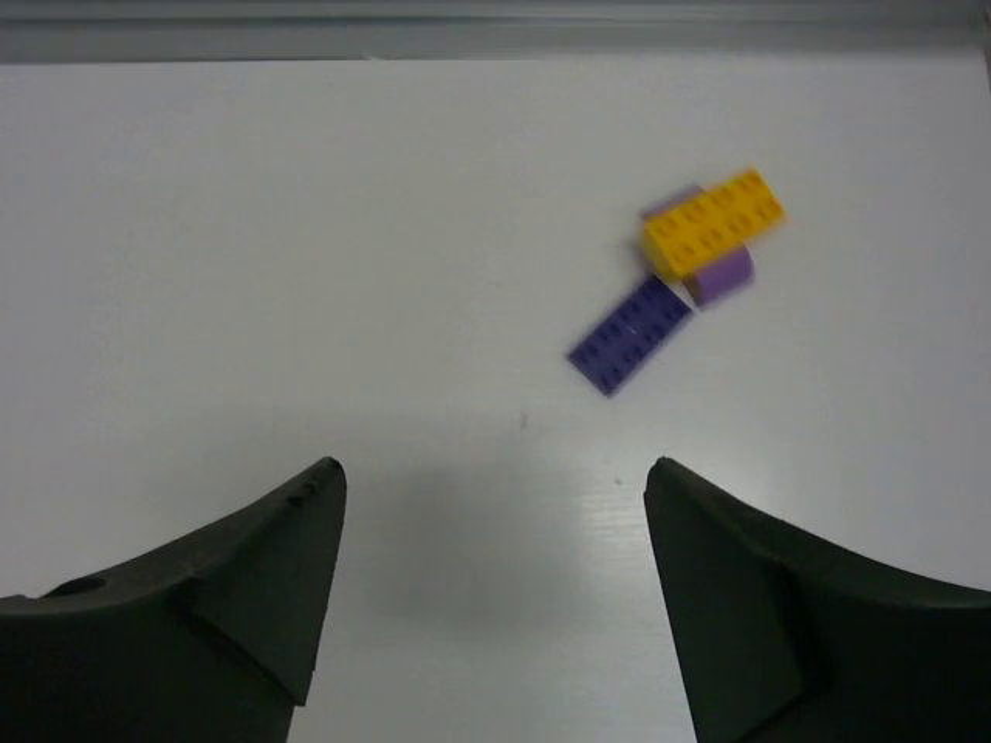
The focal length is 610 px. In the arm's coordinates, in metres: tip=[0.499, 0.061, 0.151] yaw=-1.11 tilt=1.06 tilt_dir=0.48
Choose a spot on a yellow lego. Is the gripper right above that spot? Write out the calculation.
Yellow lego: at (703, 228)
Where the gripper would land: (506, 492)
Gap right in the picture: about 0.097 m
Gap up in the picture: about 0.124 m
Picture right, in the arm's axes = (cos(yaw), sin(yaw)) = (cos(-1.11), sin(-1.11)) = (0.445, -0.896)
Picture up, in the arm's axes = (-sin(yaw), cos(yaw)) = (0.896, 0.445)
Move = gap right * picture right + gap up * picture up = 0.097 * (0.445, -0.896) + 0.124 * (0.896, 0.445) = (0.154, -0.032) m
Goal = tip + move = (0.499, 0.061) + (0.154, -0.032) = (0.653, 0.029) m
Length of the move = sqrt(0.154^2 + (-0.032)^2) = 0.157 m
Lined up (within 0.02 m)? 0.157 >= 0.02, so no
